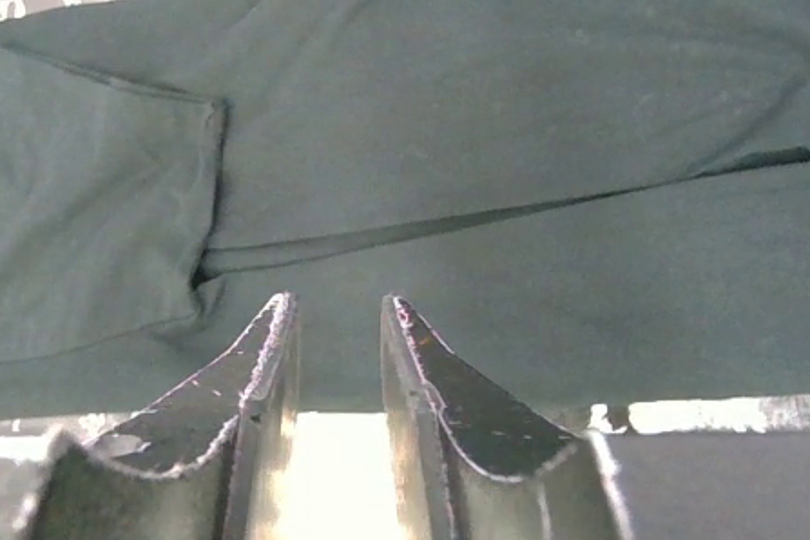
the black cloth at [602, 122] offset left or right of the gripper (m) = right: 0.127
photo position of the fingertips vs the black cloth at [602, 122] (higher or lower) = lower
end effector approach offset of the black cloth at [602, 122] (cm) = 17.8
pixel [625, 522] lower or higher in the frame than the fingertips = lower
